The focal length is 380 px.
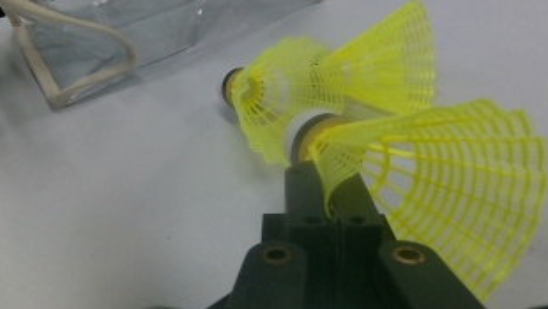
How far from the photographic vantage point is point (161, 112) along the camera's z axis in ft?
0.87

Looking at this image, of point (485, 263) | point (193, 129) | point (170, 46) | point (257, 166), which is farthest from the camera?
point (170, 46)

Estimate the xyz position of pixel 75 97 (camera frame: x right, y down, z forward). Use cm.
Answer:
(-14.7, -4.2, 28.9)

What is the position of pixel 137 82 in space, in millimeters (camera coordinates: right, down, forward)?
(-105, -55, 298)

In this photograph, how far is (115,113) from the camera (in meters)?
0.27

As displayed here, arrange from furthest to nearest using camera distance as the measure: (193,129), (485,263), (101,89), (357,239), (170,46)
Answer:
(170,46), (101,89), (193,129), (485,263), (357,239)

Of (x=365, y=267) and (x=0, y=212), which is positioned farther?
(x=0, y=212)

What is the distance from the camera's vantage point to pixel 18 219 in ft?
0.69

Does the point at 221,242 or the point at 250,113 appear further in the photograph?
the point at 250,113

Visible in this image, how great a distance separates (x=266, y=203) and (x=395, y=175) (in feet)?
0.21

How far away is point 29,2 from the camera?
223 mm

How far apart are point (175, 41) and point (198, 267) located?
228 millimetres

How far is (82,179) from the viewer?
227 mm

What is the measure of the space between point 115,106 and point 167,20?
0.440 feet

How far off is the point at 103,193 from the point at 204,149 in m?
0.06

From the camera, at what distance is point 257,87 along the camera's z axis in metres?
0.23

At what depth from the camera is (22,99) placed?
306mm

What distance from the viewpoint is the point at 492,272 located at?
125mm

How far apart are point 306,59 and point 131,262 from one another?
139 mm

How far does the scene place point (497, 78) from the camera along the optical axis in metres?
0.23

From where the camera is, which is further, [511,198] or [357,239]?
[511,198]

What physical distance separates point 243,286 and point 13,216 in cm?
20.6

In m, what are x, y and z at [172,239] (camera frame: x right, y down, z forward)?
(-0.049, 0.041, 0.184)
